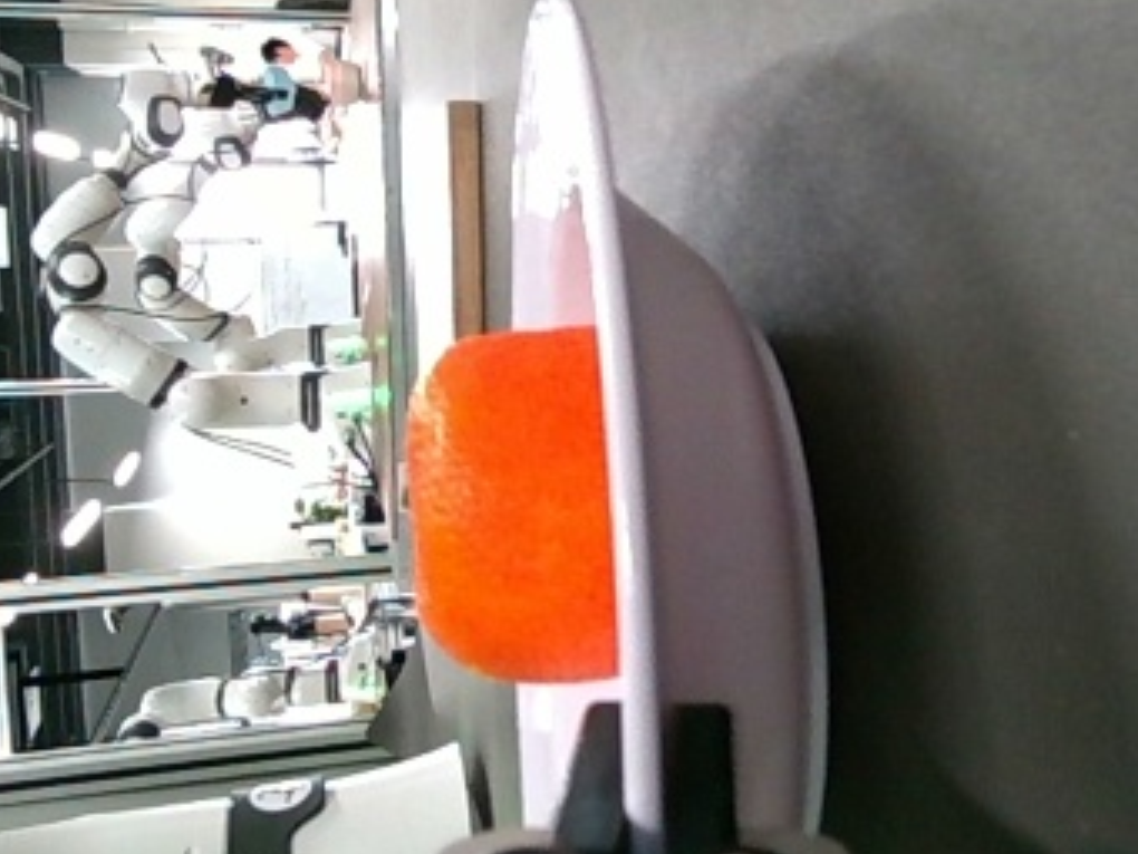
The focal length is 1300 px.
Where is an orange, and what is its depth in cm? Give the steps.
Location: (517, 507)
Opposite edges: (497, 331), (523, 685)
Span in the image = sqrt((523 - 497)^2 + (685 - 331)^2) = 355 px
True span: about 6.2 cm
Distance = focal length * true span / span in the image = 1300 * 6.2 / 355 = 22.7 cm
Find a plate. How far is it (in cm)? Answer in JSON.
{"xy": [711, 440], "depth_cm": 16.4}
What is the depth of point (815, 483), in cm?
21.0
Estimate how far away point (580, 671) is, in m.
0.22
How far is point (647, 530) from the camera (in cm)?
14.5
